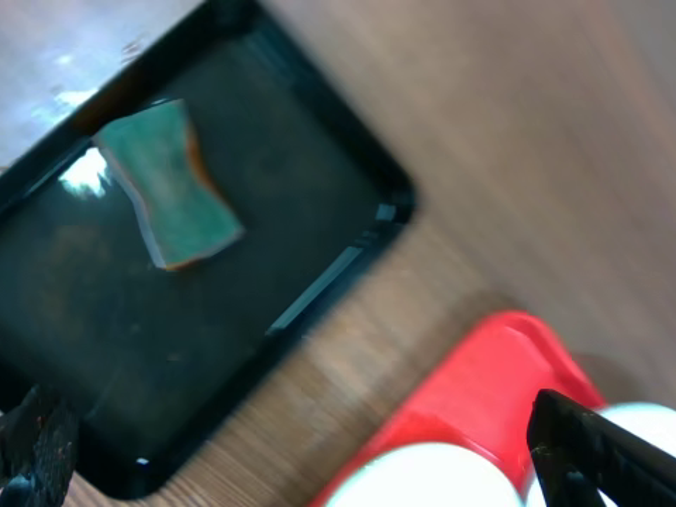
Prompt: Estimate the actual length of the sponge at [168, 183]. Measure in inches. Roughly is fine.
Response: close to 4 inches

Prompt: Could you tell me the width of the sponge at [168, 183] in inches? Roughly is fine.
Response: The sponge at [168, 183]: about 2 inches.

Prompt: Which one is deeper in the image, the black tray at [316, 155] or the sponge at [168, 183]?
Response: I'd go with the black tray.

